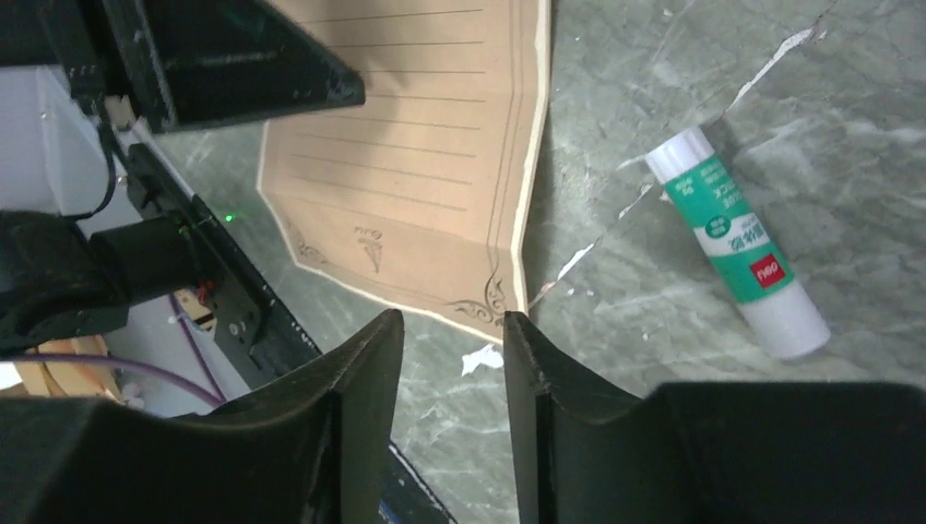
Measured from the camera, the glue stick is 15.0 centimetres away.
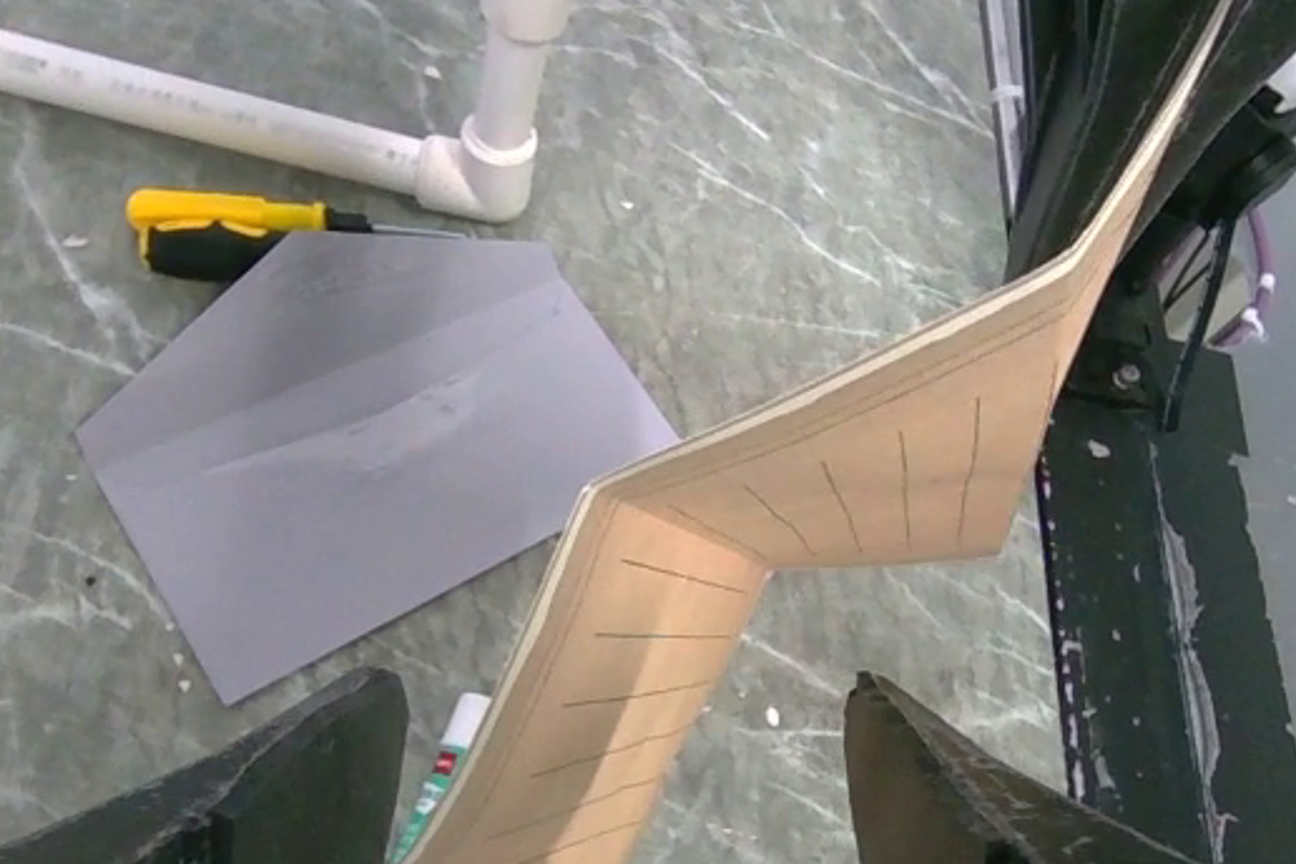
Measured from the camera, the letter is 15.1 centimetres away.
